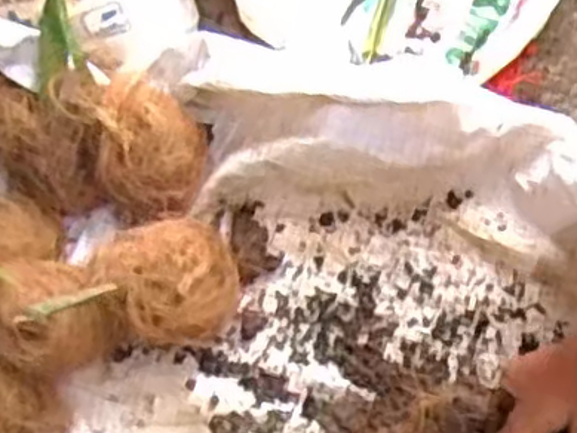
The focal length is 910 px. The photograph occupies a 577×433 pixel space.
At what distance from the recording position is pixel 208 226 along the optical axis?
0.768 m

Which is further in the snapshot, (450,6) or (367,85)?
(450,6)

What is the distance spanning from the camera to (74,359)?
74.5cm

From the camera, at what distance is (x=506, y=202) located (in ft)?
2.452

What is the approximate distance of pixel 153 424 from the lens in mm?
766

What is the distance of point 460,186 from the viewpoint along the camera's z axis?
763 mm

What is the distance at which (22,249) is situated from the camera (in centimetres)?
75.6

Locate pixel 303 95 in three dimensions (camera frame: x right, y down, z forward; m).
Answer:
(0.012, -0.097, 0.730)

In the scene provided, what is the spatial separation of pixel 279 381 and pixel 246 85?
0.244m

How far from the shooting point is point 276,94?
0.737 metres

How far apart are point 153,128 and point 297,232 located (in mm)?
148

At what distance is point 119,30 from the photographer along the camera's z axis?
0.789 meters

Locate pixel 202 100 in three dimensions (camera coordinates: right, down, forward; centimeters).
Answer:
(-7.3, -10.1, 80.0)

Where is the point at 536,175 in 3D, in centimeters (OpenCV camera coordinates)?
(20.4, -3.3, 73.5)

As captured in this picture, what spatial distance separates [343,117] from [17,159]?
257 millimetres

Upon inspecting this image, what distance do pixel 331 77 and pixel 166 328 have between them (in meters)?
0.233

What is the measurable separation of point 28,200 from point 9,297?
11.1 cm

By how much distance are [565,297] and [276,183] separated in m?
0.260

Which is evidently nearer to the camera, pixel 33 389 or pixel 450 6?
pixel 33 389

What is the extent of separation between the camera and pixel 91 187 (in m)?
0.776
